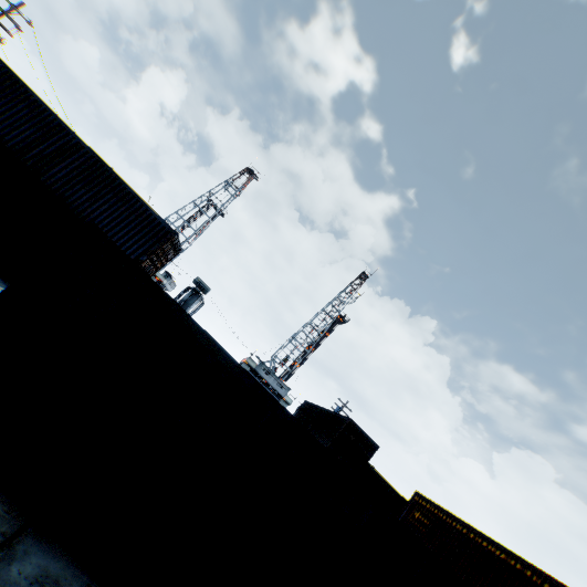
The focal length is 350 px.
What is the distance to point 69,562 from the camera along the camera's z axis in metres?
4.07

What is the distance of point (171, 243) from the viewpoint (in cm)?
1874

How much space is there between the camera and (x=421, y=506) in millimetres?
22104

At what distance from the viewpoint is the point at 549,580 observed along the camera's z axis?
1349 cm

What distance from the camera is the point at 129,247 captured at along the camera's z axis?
17.6 m

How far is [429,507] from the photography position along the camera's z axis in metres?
21.5

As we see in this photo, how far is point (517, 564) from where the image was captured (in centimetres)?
1491

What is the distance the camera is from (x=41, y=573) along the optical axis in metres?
3.67

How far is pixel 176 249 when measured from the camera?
19784 millimetres

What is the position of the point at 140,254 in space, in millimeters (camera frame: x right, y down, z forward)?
(-7380, -1793, 17624)
